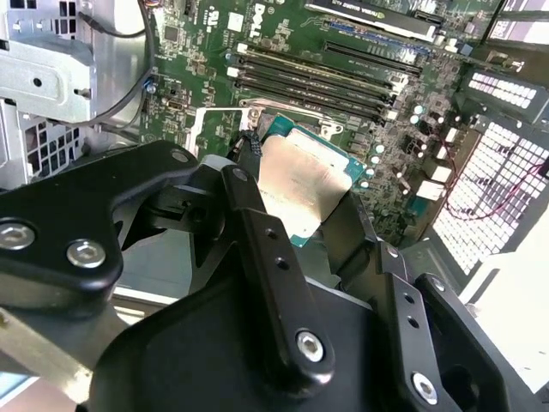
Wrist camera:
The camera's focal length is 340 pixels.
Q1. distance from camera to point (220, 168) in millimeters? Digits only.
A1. 122

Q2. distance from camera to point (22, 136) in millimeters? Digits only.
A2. 264

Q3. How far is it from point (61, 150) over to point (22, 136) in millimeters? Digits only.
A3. 59

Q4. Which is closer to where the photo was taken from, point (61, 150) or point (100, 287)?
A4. point (100, 287)

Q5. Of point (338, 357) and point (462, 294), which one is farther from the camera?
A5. point (462, 294)

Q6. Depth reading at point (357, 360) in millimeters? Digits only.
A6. 76

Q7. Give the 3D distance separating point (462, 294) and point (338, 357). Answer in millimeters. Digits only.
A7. 228

